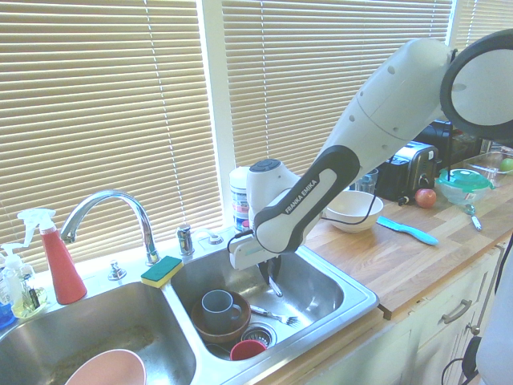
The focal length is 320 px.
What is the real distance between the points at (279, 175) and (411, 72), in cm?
30.9
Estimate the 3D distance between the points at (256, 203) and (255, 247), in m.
0.13
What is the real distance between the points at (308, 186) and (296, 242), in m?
0.12
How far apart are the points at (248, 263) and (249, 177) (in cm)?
22.2
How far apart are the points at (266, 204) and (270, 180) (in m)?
0.06
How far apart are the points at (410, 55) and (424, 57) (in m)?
0.02
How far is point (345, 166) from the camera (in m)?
0.47
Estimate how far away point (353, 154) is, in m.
0.47
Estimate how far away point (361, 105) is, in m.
0.46
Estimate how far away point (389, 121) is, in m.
0.44
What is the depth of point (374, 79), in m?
0.44
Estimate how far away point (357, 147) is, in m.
0.47
